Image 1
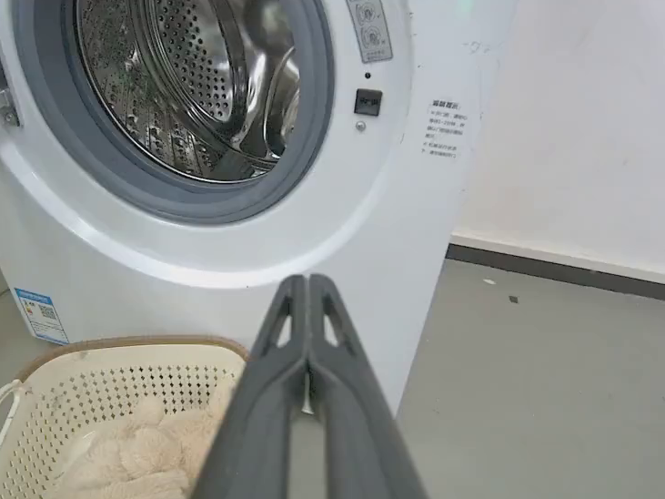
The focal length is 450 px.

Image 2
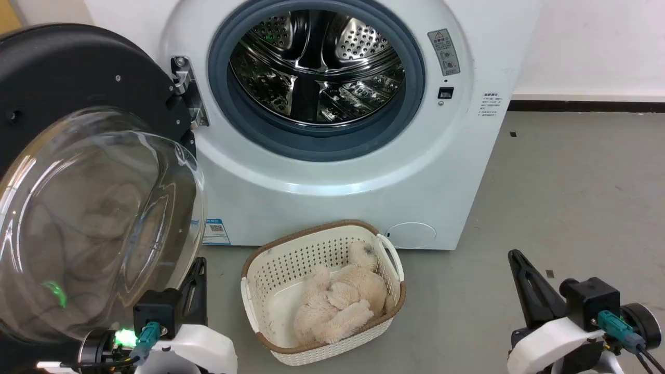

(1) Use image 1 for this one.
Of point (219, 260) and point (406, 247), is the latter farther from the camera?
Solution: No
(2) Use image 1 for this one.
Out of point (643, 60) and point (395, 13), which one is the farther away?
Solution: The more distant is point (643, 60).
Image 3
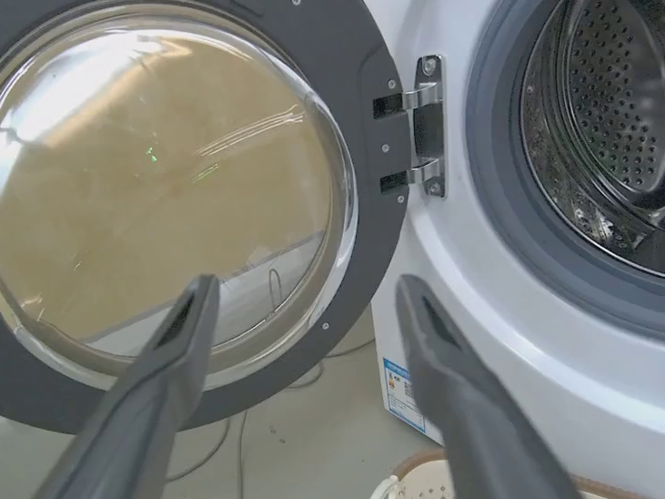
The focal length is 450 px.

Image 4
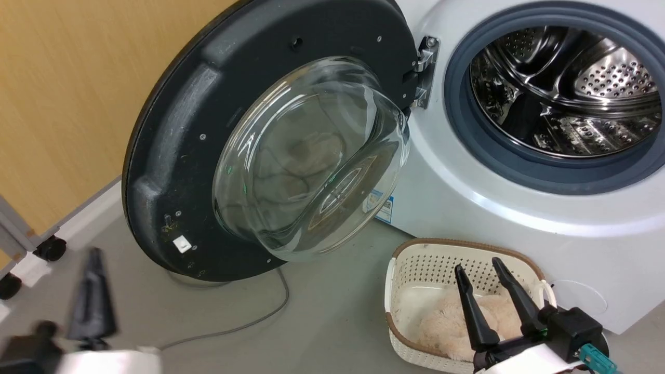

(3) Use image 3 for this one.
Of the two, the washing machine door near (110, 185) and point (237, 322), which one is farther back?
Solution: Point (237, 322) is the more distant one.
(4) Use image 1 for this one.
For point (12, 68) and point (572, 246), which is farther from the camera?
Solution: Point (572, 246) sits farther back.
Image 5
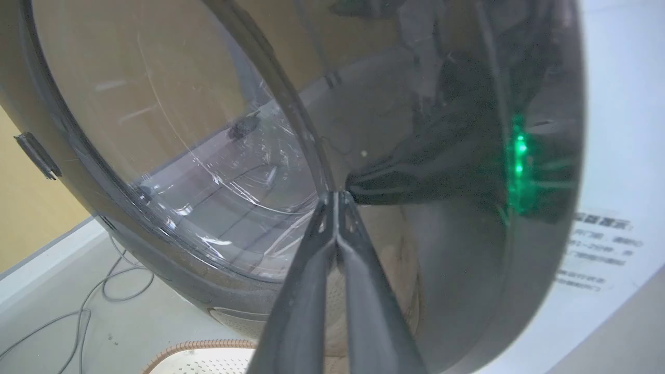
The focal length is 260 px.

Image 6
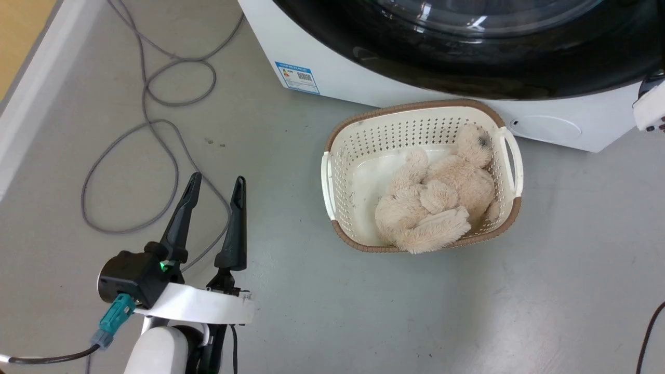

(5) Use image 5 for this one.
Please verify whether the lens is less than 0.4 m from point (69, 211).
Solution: No
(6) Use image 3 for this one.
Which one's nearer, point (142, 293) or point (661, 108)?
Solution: Point (142, 293) is closer.
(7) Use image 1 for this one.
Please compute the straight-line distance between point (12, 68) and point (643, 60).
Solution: Around 0.908 m.
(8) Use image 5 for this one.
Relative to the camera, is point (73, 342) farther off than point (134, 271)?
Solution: No
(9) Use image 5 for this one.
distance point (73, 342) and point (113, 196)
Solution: Roughly 0.562 m.
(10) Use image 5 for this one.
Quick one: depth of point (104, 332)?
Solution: Close to 0.584 m.
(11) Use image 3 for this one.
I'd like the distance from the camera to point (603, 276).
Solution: Maybe 0.417 m.
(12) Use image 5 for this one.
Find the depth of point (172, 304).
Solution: That's 0.627 m.
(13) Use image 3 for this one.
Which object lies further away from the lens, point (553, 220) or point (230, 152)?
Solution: That would be point (553, 220).
